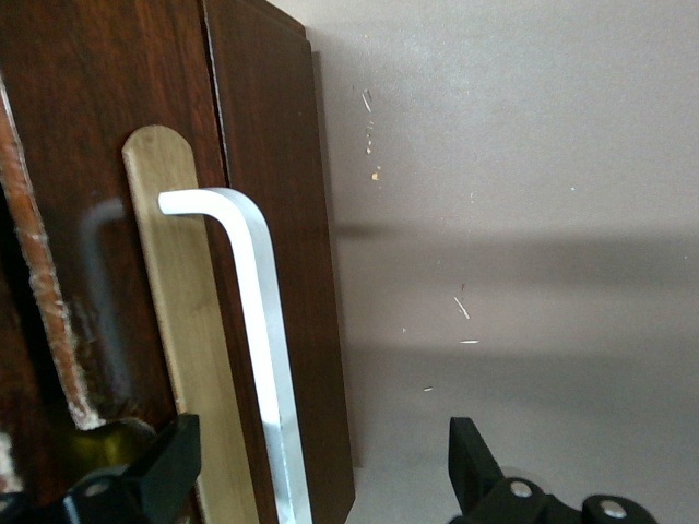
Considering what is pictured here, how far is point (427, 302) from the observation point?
28.1cm

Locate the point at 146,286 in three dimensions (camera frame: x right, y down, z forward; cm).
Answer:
(-6.4, 0.6, 13.1)

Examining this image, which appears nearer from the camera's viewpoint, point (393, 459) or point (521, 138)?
point (521, 138)

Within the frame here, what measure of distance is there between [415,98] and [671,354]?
20.9 centimetres

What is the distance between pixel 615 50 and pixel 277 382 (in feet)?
0.751

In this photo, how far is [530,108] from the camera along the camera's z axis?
23.2 cm

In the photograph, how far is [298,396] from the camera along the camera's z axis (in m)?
0.235

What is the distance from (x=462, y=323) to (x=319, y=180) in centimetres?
13.0

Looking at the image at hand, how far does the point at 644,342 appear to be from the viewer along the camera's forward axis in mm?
243

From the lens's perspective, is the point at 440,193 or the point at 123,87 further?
the point at 440,193

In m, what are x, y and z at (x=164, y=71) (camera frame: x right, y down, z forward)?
(-0.063, -0.065, 0.140)

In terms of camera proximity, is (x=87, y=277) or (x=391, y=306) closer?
(x=87, y=277)

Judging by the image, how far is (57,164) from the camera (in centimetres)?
10.5

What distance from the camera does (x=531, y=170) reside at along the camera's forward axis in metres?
0.240

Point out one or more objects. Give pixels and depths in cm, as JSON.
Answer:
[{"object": "pale wood strip", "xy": [179, 283], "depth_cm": 14.0}, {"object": "handle", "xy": [257, 306], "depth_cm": 13.4}]

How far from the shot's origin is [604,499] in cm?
9.7

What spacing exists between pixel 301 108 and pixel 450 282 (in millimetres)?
140

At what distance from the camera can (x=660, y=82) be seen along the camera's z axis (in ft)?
0.691
